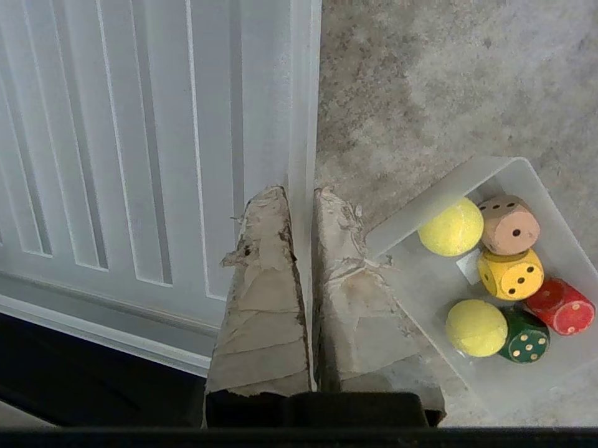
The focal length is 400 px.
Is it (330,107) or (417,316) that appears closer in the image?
(330,107)

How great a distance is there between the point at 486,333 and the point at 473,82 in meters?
0.27

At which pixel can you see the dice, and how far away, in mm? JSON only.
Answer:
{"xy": [509, 274], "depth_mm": 434}

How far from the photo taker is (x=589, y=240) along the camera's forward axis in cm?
48.4

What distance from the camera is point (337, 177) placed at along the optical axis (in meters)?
0.45

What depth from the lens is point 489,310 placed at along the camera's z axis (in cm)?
46.3

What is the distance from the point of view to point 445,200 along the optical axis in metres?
0.40

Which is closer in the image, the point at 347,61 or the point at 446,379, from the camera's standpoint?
the point at 347,61

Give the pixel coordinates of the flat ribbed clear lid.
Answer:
(52, 137)

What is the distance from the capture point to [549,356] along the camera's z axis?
19.14 inches

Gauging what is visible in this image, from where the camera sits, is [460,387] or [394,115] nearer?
[394,115]

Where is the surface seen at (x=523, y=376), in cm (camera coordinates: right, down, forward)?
(26.5, 18.1, 49.8)

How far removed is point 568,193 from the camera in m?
0.47

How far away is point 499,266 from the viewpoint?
438mm

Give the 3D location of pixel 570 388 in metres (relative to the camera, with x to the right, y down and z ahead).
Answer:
(0.350, 0.214, 0.548)

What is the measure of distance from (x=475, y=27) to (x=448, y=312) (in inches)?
12.17

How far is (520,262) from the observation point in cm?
43.0

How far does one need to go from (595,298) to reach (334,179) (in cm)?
30.3

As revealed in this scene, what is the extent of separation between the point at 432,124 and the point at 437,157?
0.116 feet
